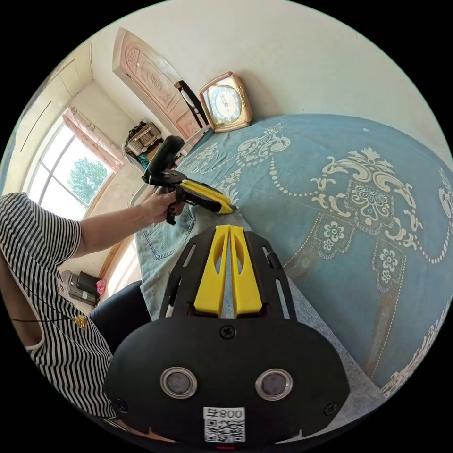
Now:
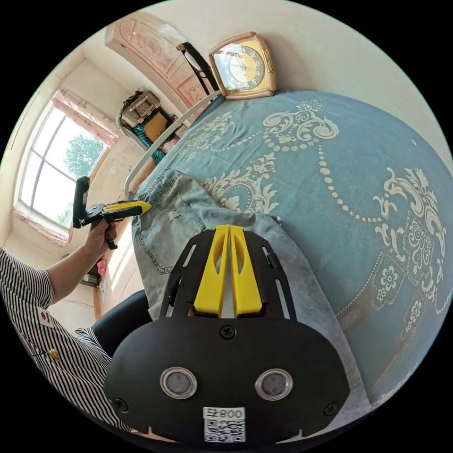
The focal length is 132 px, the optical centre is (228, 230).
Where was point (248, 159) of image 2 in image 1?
[223, 175]
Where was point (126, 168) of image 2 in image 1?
[129, 193]
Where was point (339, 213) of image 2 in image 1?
[280, 195]
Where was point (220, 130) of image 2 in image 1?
[208, 158]
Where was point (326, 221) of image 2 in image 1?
[270, 203]
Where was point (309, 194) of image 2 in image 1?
[259, 189]
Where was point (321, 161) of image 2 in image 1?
[271, 167]
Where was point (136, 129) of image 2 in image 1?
[139, 157]
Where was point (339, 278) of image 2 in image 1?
[281, 237]
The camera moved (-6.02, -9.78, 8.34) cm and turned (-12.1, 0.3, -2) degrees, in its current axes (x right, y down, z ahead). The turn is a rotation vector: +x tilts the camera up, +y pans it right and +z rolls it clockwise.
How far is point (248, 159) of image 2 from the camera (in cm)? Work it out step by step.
Match in image 1: (223, 175)
Lens distortion: too large to triangulate
Depth by eye ~ 29.6 cm
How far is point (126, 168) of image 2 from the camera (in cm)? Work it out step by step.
Match in image 1: (129, 193)
Lens distortion: too large to triangulate
Depth by eye ~ 193.8 cm
